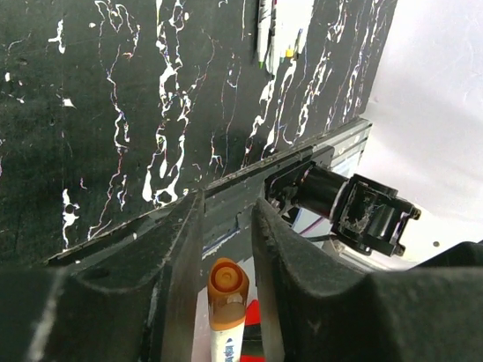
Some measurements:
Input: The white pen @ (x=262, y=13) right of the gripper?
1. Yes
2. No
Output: 1. Yes
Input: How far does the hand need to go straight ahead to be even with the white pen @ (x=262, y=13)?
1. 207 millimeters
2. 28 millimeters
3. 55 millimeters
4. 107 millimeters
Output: 1. 207 millimeters
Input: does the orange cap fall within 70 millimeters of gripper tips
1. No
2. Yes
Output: 2. Yes
